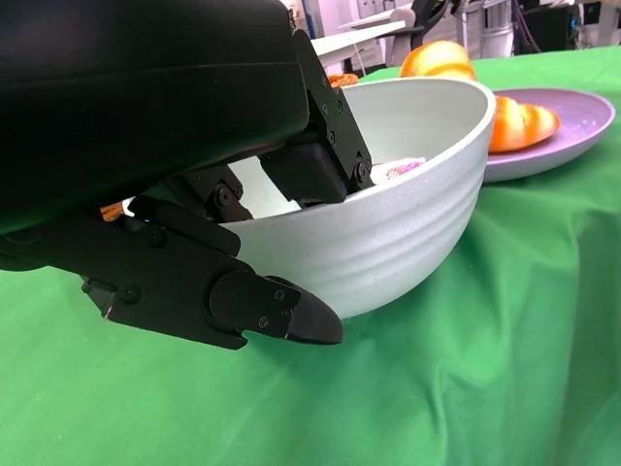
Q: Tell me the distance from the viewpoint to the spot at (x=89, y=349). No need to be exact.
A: 0.25 m
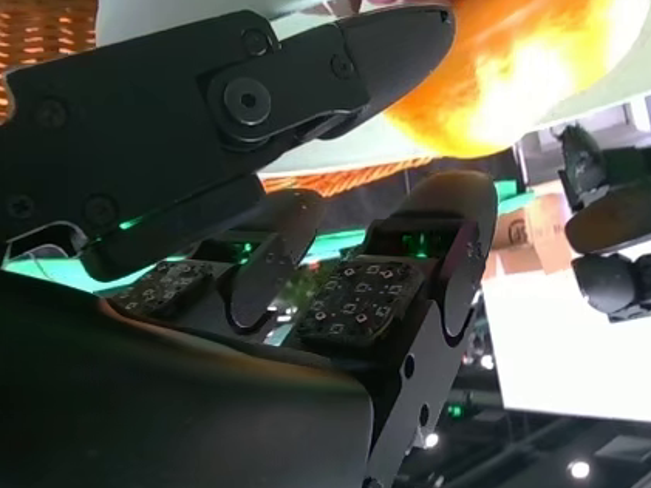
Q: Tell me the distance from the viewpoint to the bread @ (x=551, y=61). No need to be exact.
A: 0.15 m
